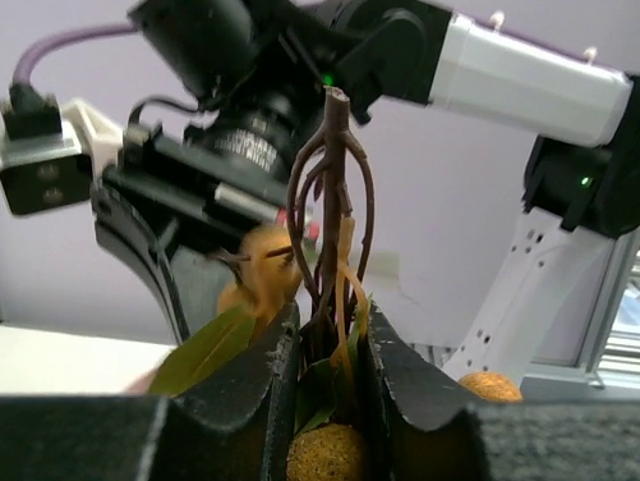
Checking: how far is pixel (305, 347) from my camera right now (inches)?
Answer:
5.2 in
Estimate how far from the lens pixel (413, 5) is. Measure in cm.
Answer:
30.4 cm
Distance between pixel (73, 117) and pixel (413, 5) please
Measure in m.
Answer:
0.202 m
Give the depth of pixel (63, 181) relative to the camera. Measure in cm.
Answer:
25.2 cm
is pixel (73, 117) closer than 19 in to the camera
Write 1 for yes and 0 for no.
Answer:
1
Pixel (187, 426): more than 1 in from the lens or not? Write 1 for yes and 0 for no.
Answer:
1
